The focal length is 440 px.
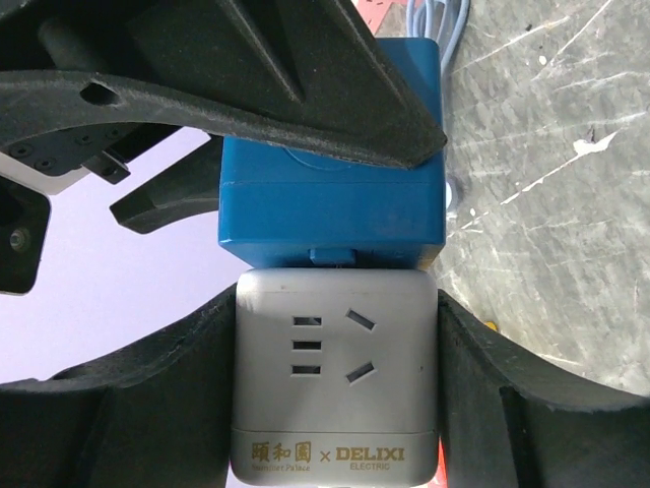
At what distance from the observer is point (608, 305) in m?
0.282

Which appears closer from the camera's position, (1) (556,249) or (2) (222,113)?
(2) (222,113)

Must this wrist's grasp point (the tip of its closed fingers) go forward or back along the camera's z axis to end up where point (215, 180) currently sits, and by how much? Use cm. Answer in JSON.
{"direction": "forward", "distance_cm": 3.1}

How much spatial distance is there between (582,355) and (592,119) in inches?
6.62

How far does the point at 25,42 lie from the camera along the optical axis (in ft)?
0.354

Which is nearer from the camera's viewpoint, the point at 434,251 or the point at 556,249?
the point at 434,251

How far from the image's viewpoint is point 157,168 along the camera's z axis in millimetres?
764

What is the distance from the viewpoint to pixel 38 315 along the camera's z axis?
2.157 feet

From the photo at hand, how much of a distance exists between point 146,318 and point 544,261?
0.593 metres

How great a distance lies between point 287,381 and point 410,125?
0.072 m

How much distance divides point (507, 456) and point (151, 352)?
7.1 cm

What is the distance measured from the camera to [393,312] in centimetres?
11.3

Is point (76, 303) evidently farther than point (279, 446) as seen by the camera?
Yes

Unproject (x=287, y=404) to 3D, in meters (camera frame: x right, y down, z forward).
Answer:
(-0.009, 0.041, 0.114)

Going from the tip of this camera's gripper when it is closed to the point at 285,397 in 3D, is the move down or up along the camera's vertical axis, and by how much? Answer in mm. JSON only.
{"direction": "down", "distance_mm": 21}

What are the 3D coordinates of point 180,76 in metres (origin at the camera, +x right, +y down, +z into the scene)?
(-0.035, -0.041, 0.110)

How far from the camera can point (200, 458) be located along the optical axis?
0.102 meters

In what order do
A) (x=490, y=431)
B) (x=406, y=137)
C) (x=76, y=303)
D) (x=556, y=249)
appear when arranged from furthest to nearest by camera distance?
(x=76, y=303) > (x=556, y=249) > (x=406, y=137) > (x=490, y=431)

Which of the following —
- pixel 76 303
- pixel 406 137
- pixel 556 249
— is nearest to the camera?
pixel 406 137

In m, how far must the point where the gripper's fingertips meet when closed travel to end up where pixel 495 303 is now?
0.282

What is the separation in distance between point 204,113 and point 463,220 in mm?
358

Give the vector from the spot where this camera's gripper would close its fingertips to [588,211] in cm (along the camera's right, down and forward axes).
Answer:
(18.0, -4.1, 14.5)

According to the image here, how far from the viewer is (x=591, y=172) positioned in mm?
291

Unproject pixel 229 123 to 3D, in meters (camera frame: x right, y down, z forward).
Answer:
(-0.022, -0.029, 0.106)

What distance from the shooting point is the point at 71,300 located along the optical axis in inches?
26.73

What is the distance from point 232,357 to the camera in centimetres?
12.4

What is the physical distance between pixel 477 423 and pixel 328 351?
41 mm
